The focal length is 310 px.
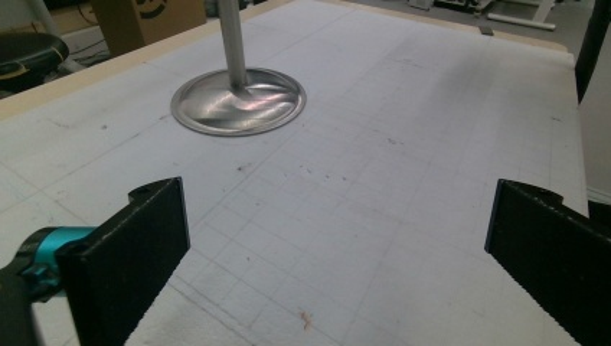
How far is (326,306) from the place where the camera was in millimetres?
183

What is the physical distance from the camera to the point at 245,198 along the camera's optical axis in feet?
0.798

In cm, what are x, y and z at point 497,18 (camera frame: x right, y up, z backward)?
(154.4, 124.5, -249.5)

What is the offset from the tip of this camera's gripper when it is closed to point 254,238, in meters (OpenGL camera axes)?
(-0.045, -0.038, -0.103)

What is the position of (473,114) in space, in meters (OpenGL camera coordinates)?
(0.185, 0.064, -0.344)

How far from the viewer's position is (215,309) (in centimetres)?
18.0

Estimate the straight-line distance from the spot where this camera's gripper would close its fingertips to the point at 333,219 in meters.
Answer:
0.121

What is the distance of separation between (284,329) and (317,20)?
529 millimetres

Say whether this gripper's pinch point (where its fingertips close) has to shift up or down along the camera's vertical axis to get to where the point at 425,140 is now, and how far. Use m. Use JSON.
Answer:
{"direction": "up", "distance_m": 0.039}

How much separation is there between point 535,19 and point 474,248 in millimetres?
3075

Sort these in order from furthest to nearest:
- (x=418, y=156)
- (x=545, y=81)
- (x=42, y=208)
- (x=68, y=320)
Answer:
1. (x=545, y=81)
2. (x=418, y=156)
3. (x=42, y=208)
4. (x=68, y=320)

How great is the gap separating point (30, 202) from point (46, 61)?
92.0 cm

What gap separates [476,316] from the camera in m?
0.181

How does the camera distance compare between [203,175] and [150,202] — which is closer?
[150,202]

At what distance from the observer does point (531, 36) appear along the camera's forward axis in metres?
2.248

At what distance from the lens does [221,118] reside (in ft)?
1.033

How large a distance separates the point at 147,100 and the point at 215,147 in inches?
4.87

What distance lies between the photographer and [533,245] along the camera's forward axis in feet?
0.256

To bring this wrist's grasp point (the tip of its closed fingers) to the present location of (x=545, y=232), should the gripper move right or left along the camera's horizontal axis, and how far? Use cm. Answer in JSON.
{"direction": "right", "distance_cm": 4.8}

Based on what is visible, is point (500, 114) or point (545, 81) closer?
point (500, 114)

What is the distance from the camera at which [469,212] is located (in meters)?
0.240

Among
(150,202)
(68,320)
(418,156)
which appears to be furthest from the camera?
(418,156)

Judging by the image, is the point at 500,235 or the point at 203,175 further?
the point at 203,175

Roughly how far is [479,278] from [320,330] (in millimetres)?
108

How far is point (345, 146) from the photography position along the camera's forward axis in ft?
0.971

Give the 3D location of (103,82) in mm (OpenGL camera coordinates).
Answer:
(-243, 108, -372)

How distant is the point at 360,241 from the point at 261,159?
0.115 metres
